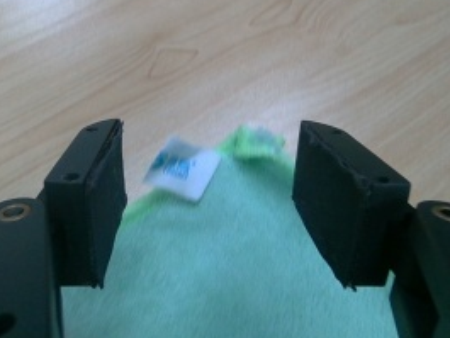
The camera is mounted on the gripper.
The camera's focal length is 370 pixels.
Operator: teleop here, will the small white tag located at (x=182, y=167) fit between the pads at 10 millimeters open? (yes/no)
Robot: no
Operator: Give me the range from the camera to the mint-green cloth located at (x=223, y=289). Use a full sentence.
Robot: The camera is separated from the mint-green cloth located at (x=223, y=289) by 14.7 centimeters.
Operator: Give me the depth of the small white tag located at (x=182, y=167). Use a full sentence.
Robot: From the lens, the small white tag located at (x=182, y=167) is about 16.7 centimeters away.
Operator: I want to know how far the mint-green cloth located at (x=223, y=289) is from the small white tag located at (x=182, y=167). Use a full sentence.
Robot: The Euclidean distance from the mint-green cloth located at (x=223, y=289) to the small white tag located at (x=182, y=167) measures 5.5 centimeters.
